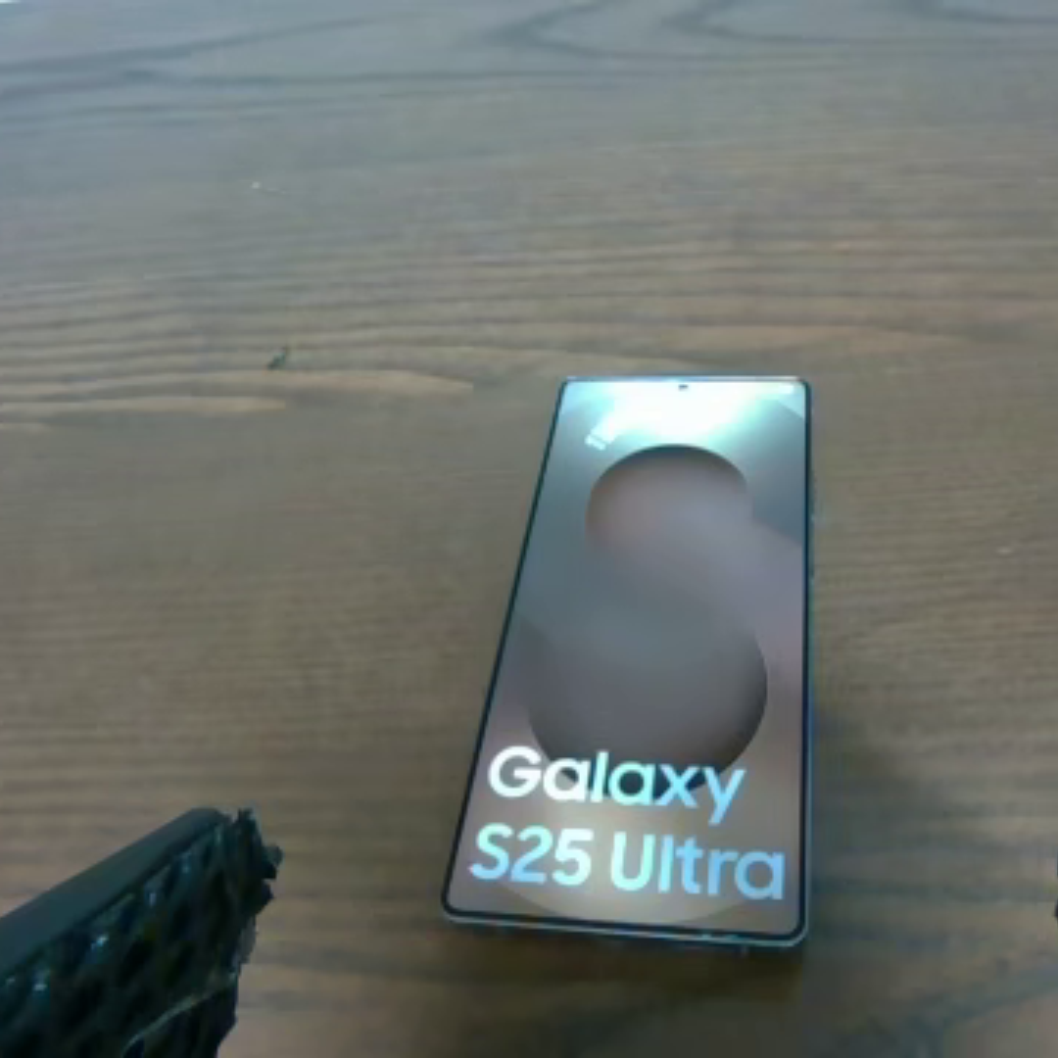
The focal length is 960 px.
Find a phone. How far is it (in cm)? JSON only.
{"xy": [639, 783], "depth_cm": 21.1}
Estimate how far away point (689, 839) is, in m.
0.202
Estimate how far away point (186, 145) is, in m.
0.413
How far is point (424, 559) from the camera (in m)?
0.264
